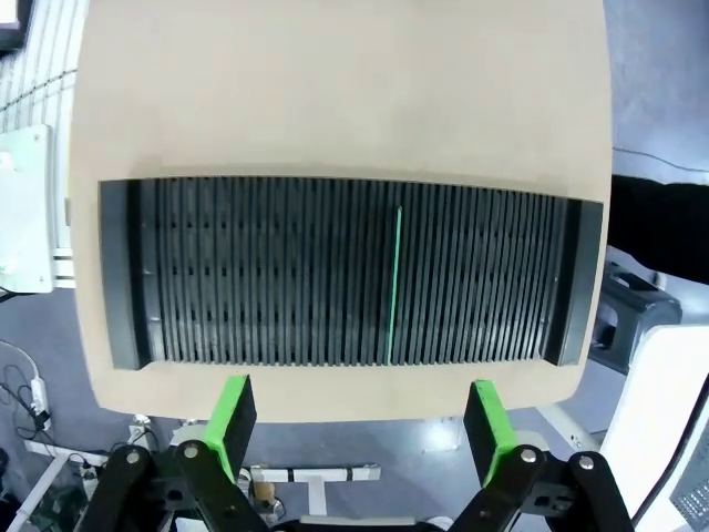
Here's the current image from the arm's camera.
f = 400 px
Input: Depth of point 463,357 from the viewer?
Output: Depth: 38.9 cm.
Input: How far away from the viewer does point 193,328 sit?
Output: Point 193,328 sits about 35.1 cm away.
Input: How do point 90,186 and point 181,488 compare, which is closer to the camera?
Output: Point 181,488 sits closer.
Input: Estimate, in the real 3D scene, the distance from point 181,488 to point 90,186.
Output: Just about 35.7 cm.
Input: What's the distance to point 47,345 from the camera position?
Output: It's about 122.8 cm away.
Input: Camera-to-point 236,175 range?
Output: 34.7 cm.
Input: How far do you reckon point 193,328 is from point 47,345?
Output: About 141.1 cm.
